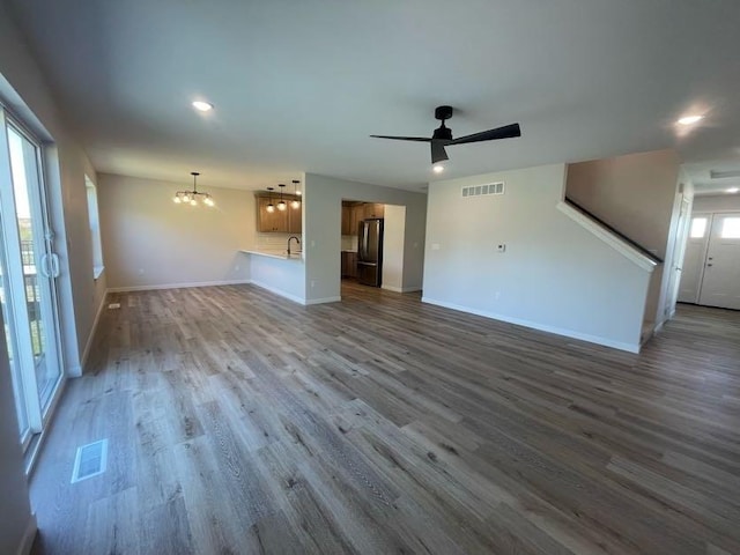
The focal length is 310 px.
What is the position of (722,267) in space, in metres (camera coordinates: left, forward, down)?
(-7.76, 6.79, -0.22)

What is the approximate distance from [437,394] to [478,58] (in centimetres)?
255

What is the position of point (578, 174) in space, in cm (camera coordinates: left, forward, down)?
(-358, 529, -178)

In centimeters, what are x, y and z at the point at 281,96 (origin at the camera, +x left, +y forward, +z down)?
(72, 252, -148)

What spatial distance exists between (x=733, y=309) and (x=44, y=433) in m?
11.1

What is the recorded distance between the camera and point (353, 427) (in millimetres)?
2260

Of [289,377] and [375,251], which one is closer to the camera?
[289,377]

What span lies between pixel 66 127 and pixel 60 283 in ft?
5.54

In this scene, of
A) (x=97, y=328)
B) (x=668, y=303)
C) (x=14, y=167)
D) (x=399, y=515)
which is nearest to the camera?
(x=399, y=515)

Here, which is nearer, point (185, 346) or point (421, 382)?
point (421, 382)

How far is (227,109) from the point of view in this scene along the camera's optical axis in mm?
2799

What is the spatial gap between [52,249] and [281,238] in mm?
6153

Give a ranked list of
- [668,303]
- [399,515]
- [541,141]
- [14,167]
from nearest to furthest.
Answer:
[399,515], [14,167], [541,141], [668,303]

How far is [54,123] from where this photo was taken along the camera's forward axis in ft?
8.74

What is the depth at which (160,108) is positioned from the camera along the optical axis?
2.80 metres

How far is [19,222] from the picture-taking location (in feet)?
7.15

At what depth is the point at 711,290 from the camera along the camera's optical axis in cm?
691

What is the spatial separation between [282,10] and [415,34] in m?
0.71

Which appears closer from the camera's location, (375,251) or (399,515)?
(399,515)

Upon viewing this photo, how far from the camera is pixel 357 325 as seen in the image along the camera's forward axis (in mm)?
4754

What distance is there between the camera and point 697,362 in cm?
373

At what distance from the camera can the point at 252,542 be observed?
1.40 metres

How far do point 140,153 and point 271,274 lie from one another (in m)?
3.45
